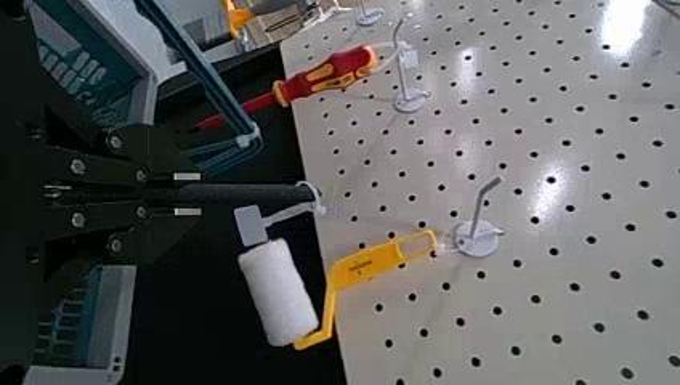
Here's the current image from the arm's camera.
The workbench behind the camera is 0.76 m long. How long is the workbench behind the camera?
The workbench is 0.76 m long.
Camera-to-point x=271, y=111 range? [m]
0.469 m.
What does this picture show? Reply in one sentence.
A dark robot gripper is in front of a pale pegboard where a paint roller and a screwdriver hang from hooks.
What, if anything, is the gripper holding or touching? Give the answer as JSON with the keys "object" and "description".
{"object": "dark rod-like item", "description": "a slim, dark, straight item at the gripper's jaws, with a white tie and a small grey tag at its far end"}
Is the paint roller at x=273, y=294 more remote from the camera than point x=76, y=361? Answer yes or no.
Yes.
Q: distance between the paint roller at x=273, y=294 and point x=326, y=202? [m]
0.113 m.
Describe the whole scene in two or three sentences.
A light-coloured pegboard full of small holes fills the right side of the view, with hooks on round white bases. A yellow-handled paint roller with a white sleeve and a red and yellow screwdriver hang from it by ties. On the left is a dark mechanical gripper, with teal and grey plastic containers around it.
